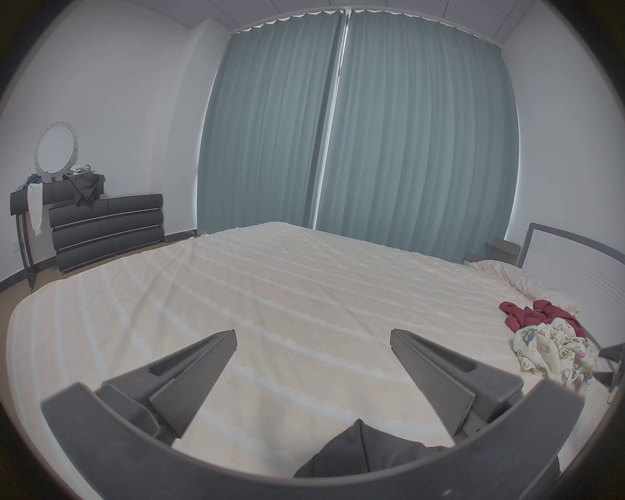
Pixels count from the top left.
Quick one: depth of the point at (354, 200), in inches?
about 53 inches

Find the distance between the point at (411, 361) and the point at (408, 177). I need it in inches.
about 58 inches

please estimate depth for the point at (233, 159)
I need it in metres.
about 1.57 metres

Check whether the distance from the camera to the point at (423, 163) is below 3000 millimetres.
yep

